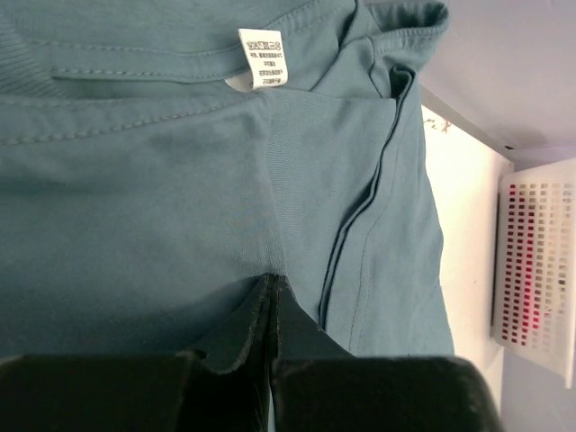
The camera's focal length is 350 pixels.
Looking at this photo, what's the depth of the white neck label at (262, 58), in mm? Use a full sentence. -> The estimated depth of the white neck label at (262, 58) from the camera is 138 mm.
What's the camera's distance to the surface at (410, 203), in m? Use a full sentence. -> The z-distance from the camera to the surface at (410, 203) is 0.237 m.
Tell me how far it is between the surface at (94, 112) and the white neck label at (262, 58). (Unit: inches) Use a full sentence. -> The straight-line distance between the surface at (94, 112) and the white neck label at (262, 58) is 2.7 in.
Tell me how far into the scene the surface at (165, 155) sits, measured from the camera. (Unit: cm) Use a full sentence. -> In camera coordinates, the surface at (165, 155) has a depth of 11.0 cm.
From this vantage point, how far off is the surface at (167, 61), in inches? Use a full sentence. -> In this image, the depth of the surface at (167, 61) is roughly 4.5 in.
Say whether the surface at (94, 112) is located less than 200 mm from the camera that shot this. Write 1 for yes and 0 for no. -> 1
